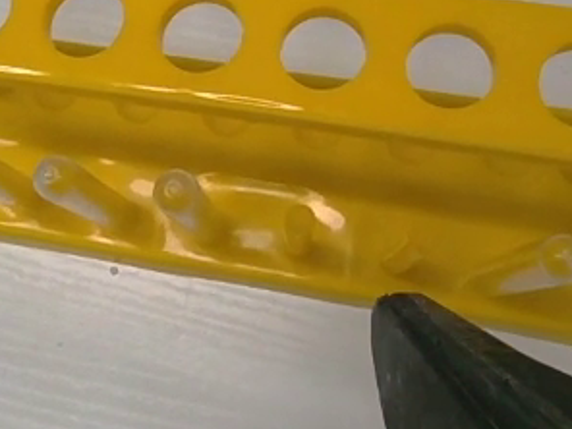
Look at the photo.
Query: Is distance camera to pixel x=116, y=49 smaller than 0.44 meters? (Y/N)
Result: Y.
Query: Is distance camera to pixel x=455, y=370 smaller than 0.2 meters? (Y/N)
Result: Y.
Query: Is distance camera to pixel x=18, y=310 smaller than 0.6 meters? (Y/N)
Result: Y.
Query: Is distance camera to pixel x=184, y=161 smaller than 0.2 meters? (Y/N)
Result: N.
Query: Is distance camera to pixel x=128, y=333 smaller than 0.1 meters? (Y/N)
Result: N.
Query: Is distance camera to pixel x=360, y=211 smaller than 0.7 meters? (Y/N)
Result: Y.
